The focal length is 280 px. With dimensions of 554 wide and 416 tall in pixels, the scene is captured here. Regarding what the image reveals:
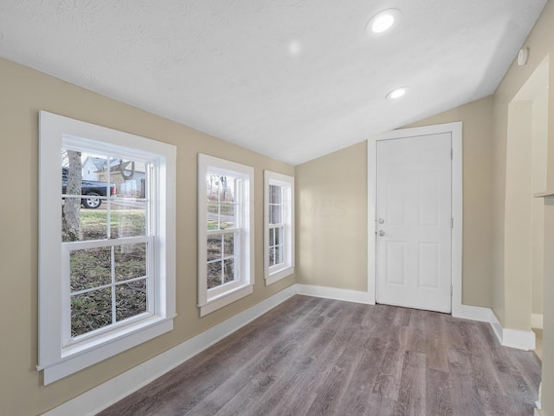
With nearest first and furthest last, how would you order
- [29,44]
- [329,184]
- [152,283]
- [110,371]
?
[29,44], [110,371], [152,283], [329,184]

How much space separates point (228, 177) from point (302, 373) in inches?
77.4

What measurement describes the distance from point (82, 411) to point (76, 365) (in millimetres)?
280

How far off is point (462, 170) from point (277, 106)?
233 cm

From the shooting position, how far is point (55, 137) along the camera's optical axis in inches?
60.2

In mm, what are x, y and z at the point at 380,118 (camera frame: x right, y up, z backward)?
(1155, 1001, -3059)

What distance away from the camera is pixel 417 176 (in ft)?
11.1

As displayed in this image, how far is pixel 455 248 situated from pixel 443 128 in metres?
1.43

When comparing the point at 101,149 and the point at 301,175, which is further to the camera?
the point at 301,175

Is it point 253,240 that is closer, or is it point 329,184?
point 253,240

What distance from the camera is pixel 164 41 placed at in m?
1.43

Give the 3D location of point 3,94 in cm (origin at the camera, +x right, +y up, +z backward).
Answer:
(-131, 54, -136)

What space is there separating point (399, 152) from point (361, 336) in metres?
2.25

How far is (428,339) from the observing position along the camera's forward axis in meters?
2.63

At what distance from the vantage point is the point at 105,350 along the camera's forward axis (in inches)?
69.1

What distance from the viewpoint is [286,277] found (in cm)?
394

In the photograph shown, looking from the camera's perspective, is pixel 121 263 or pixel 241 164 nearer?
pixel 121 263

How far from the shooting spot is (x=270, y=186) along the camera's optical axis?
151 inches

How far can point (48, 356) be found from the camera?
149 centimetres

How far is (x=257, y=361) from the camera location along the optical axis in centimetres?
228

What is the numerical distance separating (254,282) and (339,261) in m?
1.33

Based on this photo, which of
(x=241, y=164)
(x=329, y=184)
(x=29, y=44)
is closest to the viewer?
(x=29, y=44)

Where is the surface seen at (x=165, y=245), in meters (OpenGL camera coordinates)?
(-0.86, -0.28, -2.15)
